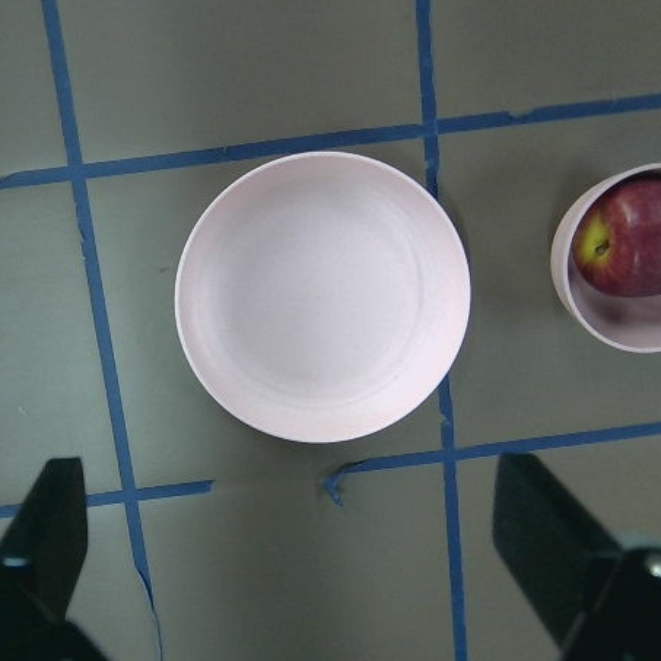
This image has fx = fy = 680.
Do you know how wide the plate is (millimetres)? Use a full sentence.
The estimated width of the plate is 198 millimeters.
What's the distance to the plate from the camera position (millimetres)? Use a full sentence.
The plate appears at a camera distance of 479 millimeters.
